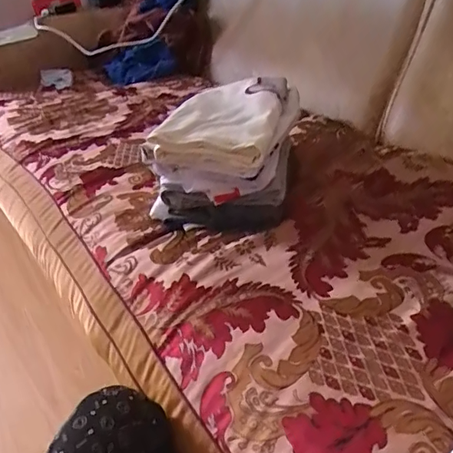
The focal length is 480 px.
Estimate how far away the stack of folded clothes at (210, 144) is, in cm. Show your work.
Edges: (141, 153), (289, 153)
Real size ≈ 22.7 cm
Size in pixels = 289 - 141 = 148 px
Distance = focal length * real size / size in pixels = 480 * 22.7 / 148 = 73.6 cm
